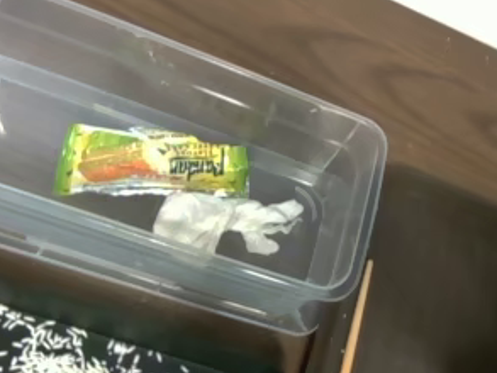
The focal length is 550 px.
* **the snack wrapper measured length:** 132 mm
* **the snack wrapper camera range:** 410 mm
